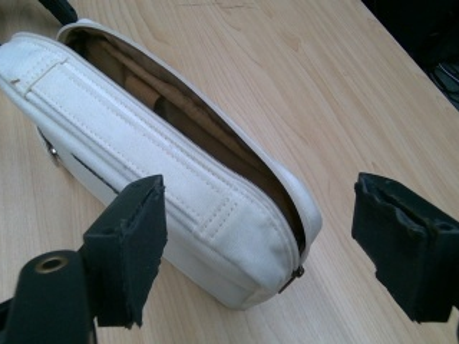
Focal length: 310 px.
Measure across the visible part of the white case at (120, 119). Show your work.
True span ≈ 20.4 cm
Endpoints: (22, 33), (296, 275)
Apparent span = √((296 - 22)² + (275 - 33)²) = 366 px
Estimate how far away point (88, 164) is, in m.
0.158
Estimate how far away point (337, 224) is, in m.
0.278
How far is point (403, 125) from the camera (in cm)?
36.9
